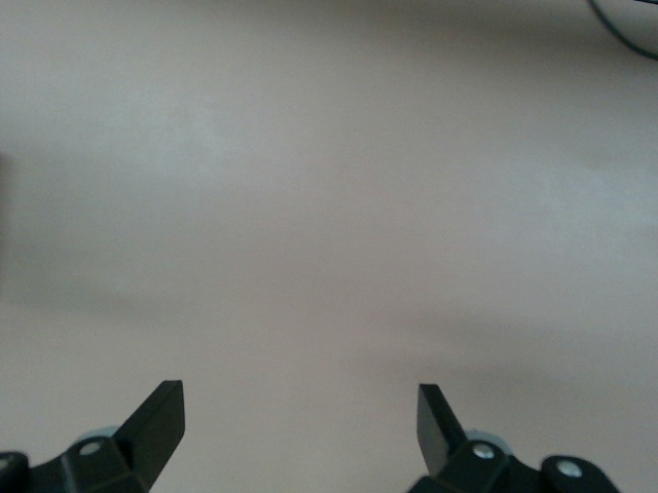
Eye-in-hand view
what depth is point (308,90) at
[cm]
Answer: 54.2 centimetres from the camera.
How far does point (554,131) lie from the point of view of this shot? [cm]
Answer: I'd estimate 54.0 centimetres.
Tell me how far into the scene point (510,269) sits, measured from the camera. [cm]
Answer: 55.9 centimetres.
